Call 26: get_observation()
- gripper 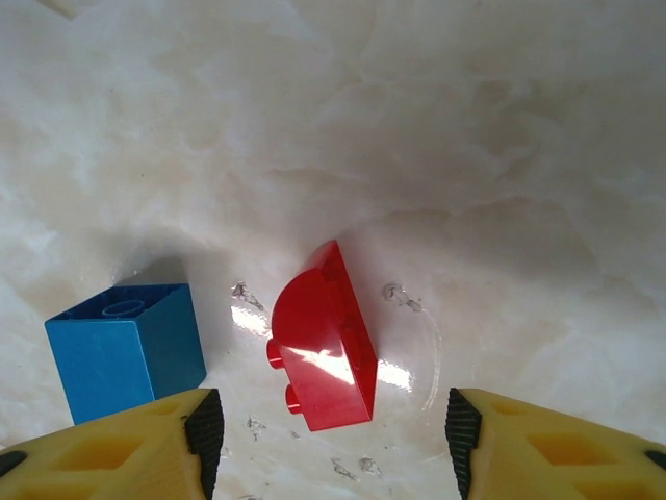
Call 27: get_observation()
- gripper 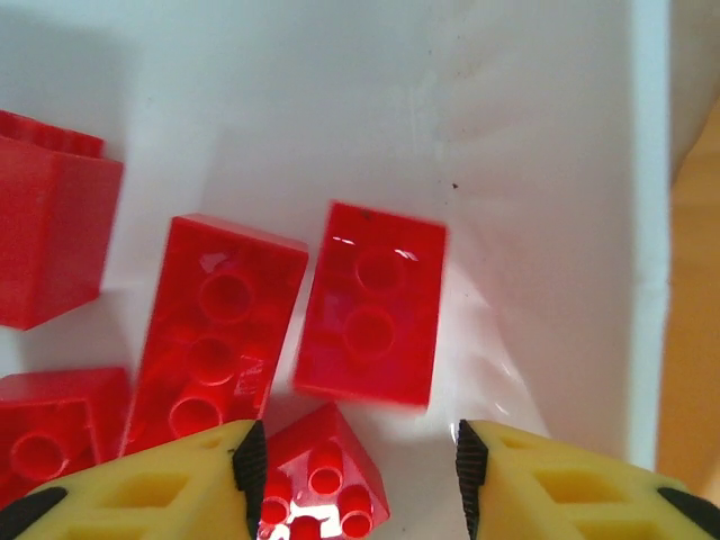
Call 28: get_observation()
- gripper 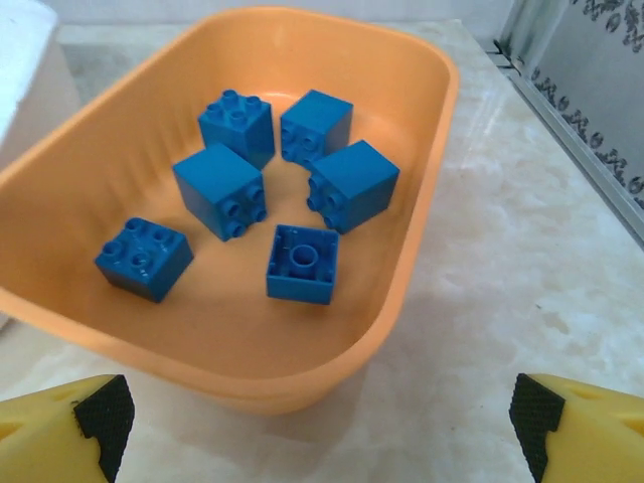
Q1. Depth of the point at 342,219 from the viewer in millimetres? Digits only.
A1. 217

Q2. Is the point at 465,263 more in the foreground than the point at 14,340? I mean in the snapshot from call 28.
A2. No.

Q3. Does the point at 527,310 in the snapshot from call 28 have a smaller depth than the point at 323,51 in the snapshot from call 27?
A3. No.

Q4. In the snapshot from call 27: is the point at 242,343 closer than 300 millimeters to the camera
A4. Yes.

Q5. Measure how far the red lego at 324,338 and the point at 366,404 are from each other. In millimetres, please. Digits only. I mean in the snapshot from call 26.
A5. 23

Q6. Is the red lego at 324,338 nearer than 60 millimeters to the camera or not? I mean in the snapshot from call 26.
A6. No.

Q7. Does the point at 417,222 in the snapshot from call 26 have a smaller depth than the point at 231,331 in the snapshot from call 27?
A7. No.

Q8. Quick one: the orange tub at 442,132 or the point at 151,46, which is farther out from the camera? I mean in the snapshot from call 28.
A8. point at 151,46

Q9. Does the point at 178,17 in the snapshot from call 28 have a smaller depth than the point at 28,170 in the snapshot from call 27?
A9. No.

